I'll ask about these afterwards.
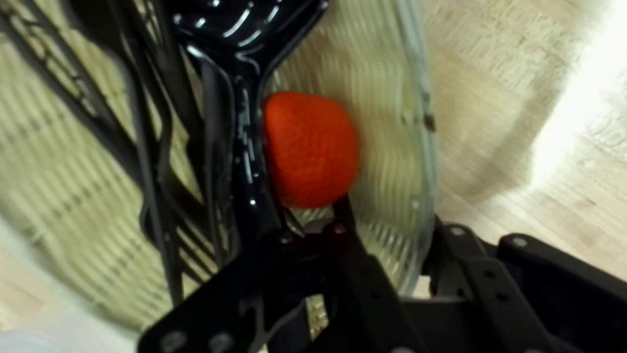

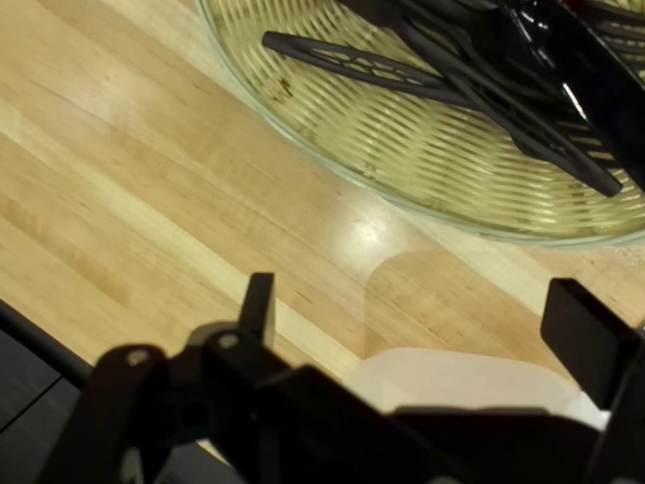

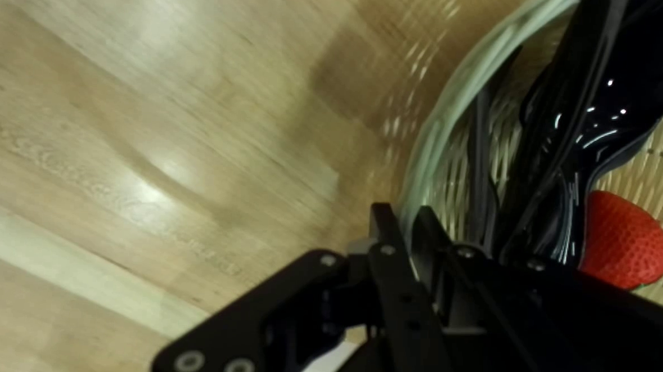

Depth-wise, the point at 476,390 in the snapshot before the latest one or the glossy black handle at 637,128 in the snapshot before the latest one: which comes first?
The glossy black handle at 637,128 in the snapshot before the latest one
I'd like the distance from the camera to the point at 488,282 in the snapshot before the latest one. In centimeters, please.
28.4 cm
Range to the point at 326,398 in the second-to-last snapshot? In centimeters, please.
8.8 cm
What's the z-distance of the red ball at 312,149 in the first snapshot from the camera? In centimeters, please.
13.4 cm
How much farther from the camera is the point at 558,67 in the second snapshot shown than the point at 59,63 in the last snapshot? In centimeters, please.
3.1 cm
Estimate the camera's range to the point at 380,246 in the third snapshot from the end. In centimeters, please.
16.0 cm
